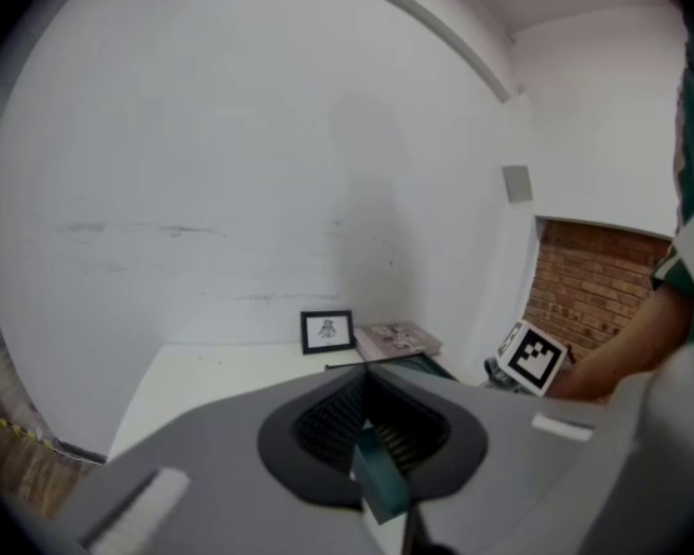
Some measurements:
Q1. what is distance of the spot at 186,345 to the camera
A1. 15.4 inches

Q2. what depth is the spot at 380,136 at
A2. 18.7 inches

Q3. If you measured from the camera, would the spot at 214,288 or the spot at 320,386 be closer?
A3. the spot at 320,386

Q4. Does the gap between the lens and the spot at 414,188 exceed 10 inches? Write 1 for yes and 0 for no.
A4. 1

Q5. Tell me which of the spot at 459,344 and the spot at 493,208 sits nearer to the lens.
A5. the spot at 493,208

Q6. Please estimate how far the spot at 186,345 lies from the spot at 459,344.
A6. 46.2 inches

Q7. How far do you reckon the spot at 493,208 is from the spot at 380,136?
A7. 28.5 inches

